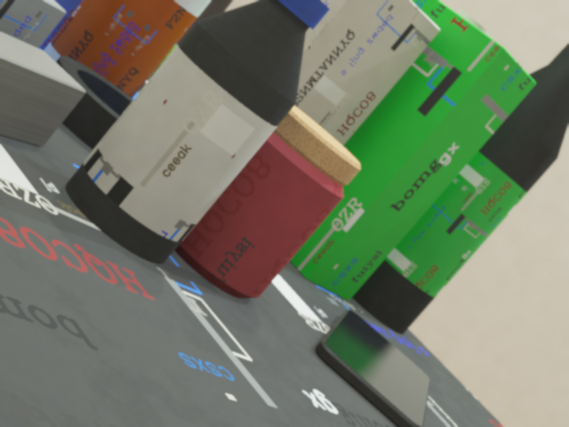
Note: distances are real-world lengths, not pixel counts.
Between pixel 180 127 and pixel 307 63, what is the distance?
231mm

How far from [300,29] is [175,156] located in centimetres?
8.7

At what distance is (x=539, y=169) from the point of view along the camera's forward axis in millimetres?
870

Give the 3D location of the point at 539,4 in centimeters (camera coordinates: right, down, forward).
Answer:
(91.1, -74.6, 402.3)

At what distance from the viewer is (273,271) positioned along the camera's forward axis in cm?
61.6

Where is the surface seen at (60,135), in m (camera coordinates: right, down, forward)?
(-0.129, -0.045, 0.646)

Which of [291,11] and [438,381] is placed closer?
[291,11]

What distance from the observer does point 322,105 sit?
775 mm

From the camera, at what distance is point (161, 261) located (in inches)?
22.28

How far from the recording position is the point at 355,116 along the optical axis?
2.616ft

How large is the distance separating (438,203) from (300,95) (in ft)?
0.55

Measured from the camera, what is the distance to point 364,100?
0.79 m

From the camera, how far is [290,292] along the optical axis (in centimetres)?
73.5

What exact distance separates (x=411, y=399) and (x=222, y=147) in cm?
22.5

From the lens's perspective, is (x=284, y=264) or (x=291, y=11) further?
(x=284, y=264)

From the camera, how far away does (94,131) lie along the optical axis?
0.67 meters
